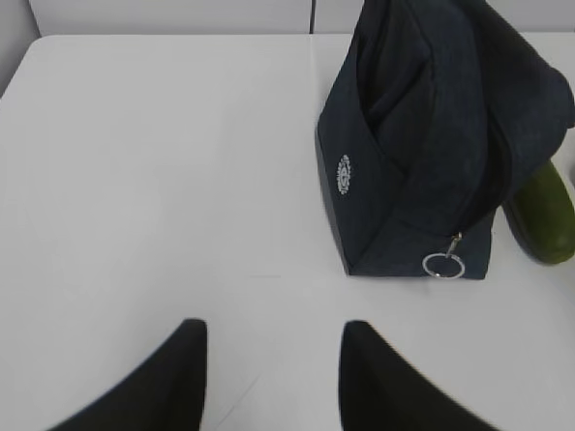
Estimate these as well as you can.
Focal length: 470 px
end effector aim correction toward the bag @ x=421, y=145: right by 96 mm, up by 8 mm
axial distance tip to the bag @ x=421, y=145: 202 mm
